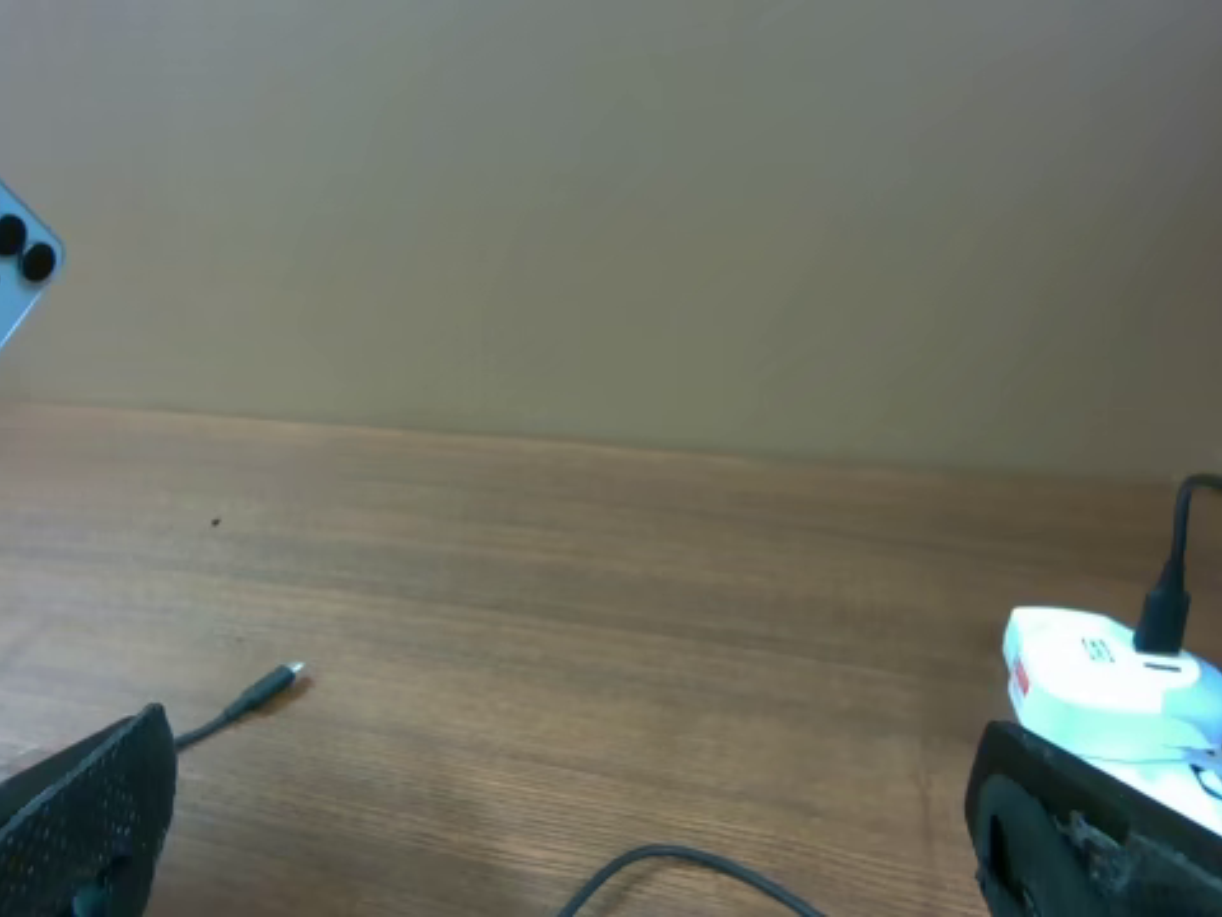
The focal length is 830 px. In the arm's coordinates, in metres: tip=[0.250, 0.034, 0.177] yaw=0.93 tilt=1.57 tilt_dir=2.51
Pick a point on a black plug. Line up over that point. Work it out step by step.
Black plug: pixel (1164, 612)
Going straight down, the gripper lands: below the image
Gap right in the image ≈ 0.225 m
Gap up in the image ≈ 0.192 m
Image right, in the arm's axes = (cos(yaw), sin(yaw)) = (cos(0.93), sin(0.93)) = (0.598, 0.802)
Image up, in the arm's axes = (-sin(yaw), cos(yaw)) = (-0.802, 0.598)
Move = gap right * image right + gap up * image up = 0.225 * (0.598, 0.802) + 0.192 * (-0.802, 0.598) = (-0.019, 0.295) m
New position = tip + move = (0.250, 0.034) + (-0.019, 0.295) = (0.231, 0.329) m
Distance to move = sqrt((-0.019)^2 + 0.295^2) = 0.296 m
Lined up to begin with (within 0.02 m)? 0.296 >= 0.02, so no
